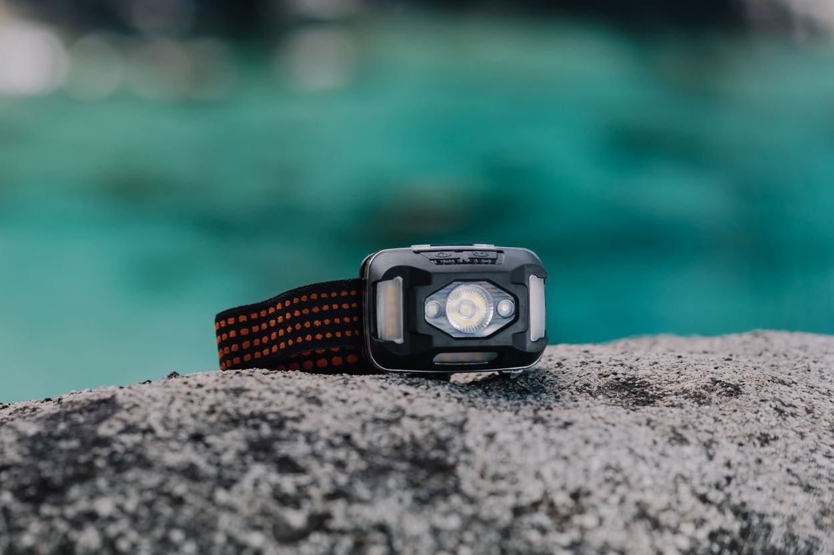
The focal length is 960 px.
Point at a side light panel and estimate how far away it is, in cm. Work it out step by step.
Position in the image: (536, 308)
Opposite edges: (536, 276), (536, 340)
Size in pixels = 340 − 276 = 64 px
Real size ≈ 2.3 cm
Depth = focal length × real size ÷ size in pixels = 960 × 2.3 ÷ 64 = 34.5 cm
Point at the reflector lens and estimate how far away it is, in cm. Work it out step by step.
Position in the image: (389, 310)
Opposite edges: (389, 279), (389, 340)
Size in pixels = 340 − 279 = 61 px
Real size ≈ 2.1 cm
Depth = focal length × real size ÷ size in pixels = 960 × 2.1 ÷ 61 = 33.0 cm
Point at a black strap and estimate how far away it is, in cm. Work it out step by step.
Position in the image: (296, 330)
Opposite edges: (217, 340), (361, 322)
Size in pixels = √((361 − 217)² + (340 − 322)²) = 145 px
Real size ≈ 5.3 cm
Depth = focal length × real size ÷ size in pixels = 960 × 5.3 ÷ 145 = 35.1 cm
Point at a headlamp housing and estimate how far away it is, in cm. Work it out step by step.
Position in the image: (453, 309)
Opposite edges: (363, 309), (543, 309)
Size in pixels = 543 − 363 = 180 px
Real size ≈ 6.2 cm
Depth = focal length × real size ÷ size in pixels = 960 × 6.2 ÷ 180 = 33.1 cm
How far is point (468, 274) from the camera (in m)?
0.33
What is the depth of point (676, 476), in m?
0.28
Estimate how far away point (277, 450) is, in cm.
26.5
